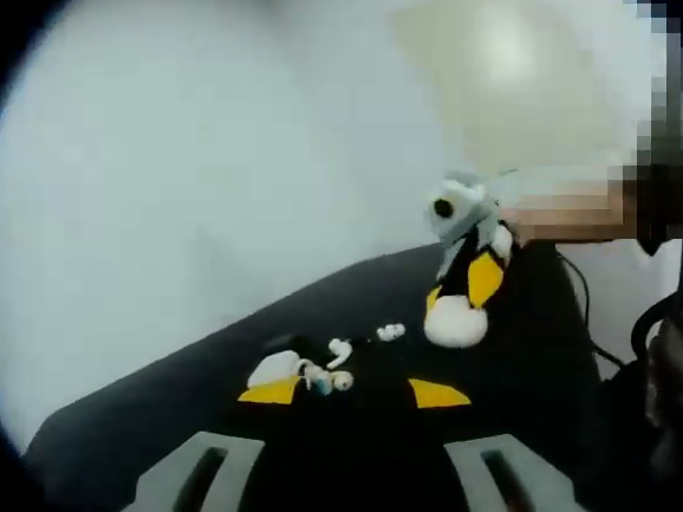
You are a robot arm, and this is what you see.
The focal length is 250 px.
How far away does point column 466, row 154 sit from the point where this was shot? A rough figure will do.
64 cm
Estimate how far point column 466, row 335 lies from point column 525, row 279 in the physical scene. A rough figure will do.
14 cm
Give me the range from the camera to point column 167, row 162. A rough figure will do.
53 cm
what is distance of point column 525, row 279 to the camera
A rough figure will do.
23 cm
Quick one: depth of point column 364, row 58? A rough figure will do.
72 cm
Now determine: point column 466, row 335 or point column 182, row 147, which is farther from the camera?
Point column 182, row 147
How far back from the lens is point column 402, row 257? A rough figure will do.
70 cm
